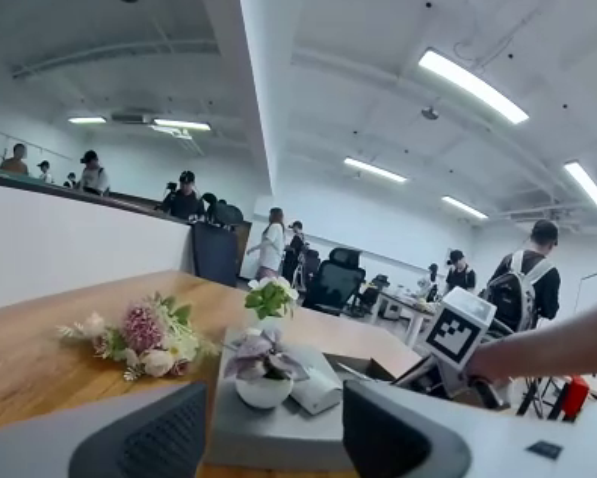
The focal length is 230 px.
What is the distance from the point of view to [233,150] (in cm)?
507.8

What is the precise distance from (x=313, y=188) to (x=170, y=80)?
11.537 feet

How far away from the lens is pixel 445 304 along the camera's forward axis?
26.0 centimetres

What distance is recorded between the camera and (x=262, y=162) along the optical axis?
330.7 cm

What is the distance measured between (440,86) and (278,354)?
352.6 centimetres

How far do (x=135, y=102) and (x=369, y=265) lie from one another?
6.212m

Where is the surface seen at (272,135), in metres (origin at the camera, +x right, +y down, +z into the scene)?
(-0.334, -1.452, 3.103)

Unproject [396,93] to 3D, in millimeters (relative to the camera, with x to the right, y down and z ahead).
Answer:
(1320, -1960, 2784)

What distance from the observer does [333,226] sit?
5148 mm

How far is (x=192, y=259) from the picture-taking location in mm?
1059

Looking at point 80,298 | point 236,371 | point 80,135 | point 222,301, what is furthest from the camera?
point 80,135

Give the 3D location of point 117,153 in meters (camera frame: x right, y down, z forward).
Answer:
(-4.306, -2.252, 4.515)

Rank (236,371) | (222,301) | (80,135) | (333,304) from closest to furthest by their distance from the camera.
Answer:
1. (236,371)
2. (222,301)
3. (333,304)
4. (80,135)

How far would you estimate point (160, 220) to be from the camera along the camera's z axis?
73.1 centimetres

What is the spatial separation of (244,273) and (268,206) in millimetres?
1569

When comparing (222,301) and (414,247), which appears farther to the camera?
(414,247)

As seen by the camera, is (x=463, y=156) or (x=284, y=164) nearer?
(x=463, y=156)

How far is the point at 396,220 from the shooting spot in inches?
206.70

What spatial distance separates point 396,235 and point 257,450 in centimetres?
558.2

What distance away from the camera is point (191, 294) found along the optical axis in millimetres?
637

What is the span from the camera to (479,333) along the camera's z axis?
22.2cm

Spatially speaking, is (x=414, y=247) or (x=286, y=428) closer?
(x=286, y=428)

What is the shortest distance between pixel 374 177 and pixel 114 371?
18.741 feet
